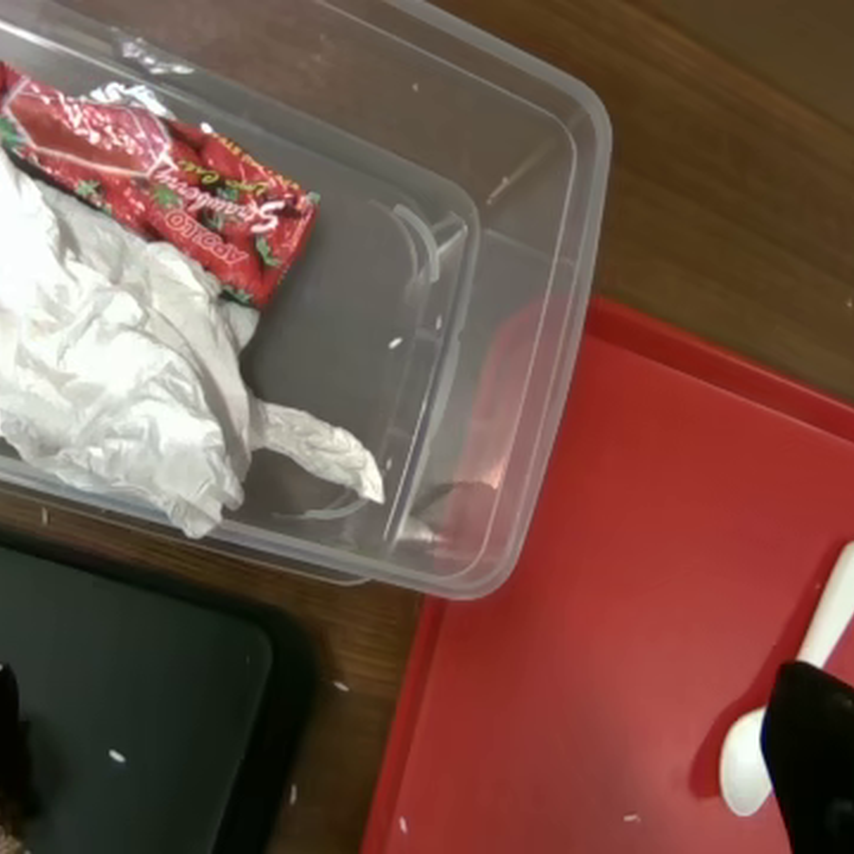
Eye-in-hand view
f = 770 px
<question>TCP to the wrapper at 150,176, side/vertical/depth components?</question>
<answer>That's 0.10 metres left, 0.03 metres up and 0.25 metres forward.</answer>
<question>Check the distance from my fingertips to the tub at 539,357.</question>
<answer>I'd put it at 0.18 metres.</answer>
